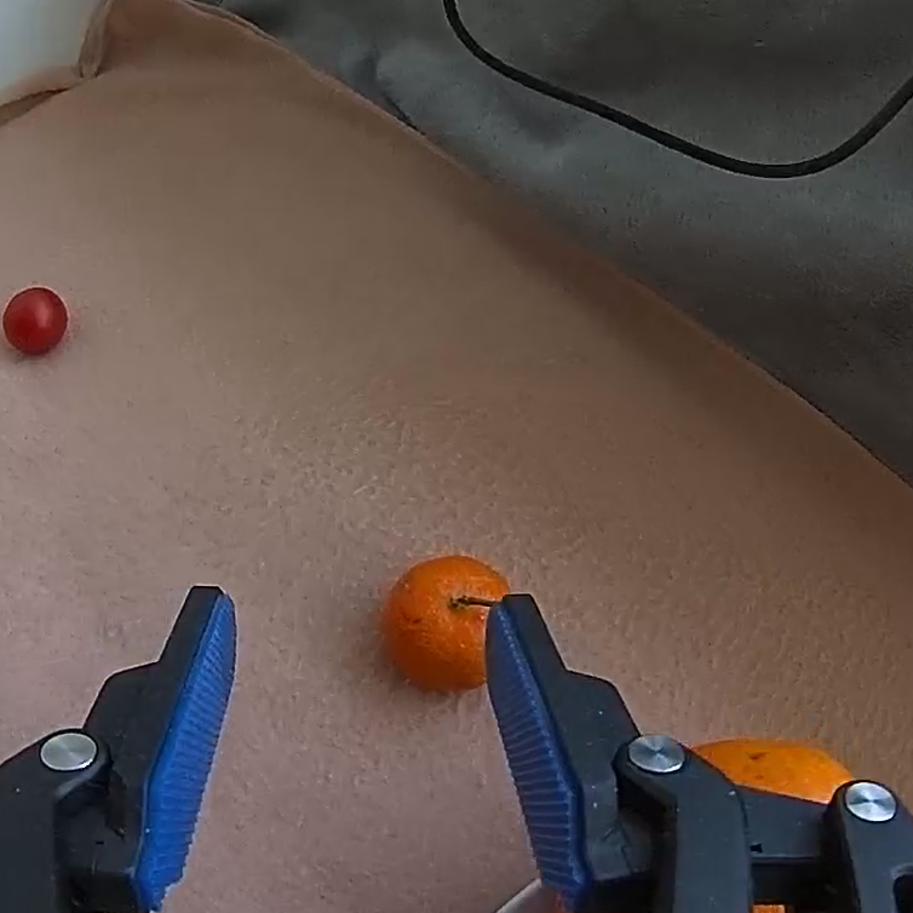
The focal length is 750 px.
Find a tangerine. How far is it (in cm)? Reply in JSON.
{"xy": [442, 636], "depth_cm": 18.4}
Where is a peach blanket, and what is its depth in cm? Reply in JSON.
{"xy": [591, 407], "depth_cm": 25.2}
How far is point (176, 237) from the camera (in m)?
0.295
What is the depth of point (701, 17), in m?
0.188
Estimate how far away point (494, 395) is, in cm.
25.5
